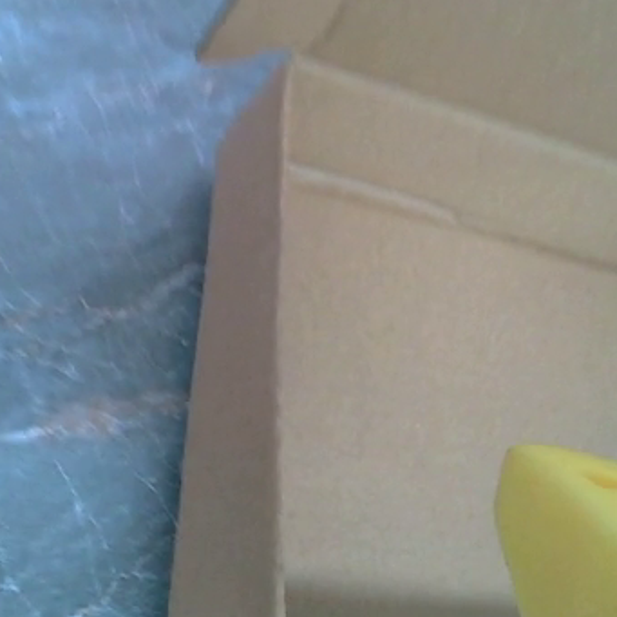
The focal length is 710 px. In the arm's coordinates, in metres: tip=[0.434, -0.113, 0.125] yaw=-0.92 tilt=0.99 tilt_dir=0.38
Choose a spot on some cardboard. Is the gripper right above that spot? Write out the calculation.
Cardboard: at (509, 218)
Going straight down, the gripper lands at: (73, 534)
Offset right in the picture ≈ 0.151 m
Offset up in the picture ≈ 0.111 m
Picture right, in the arm's axes = (cos(yaw), sin(yaw)) = (cos(-0.92), sin(-0.92)) = (0.606, -0.796)
Picture up, in the arm's axes = (-sin(yaw), cos(yaw)) = (0.796, 0.606)
Move = offset right × picture right + offset up × picture up = 0.151 × (0.606, -0.796) + 0.111 × (0.796, 0.606) = (0.180, -0.053) m
New position = tip + move = (0.434, -0.113) + (0.180, -0.053) = (0.614, -0.166) m
Distance to move = √(0.180² + (-0.053)²) = 0.188 m
Lined up (within 0.02 m)? 0.188 ≥ 0.02, so no
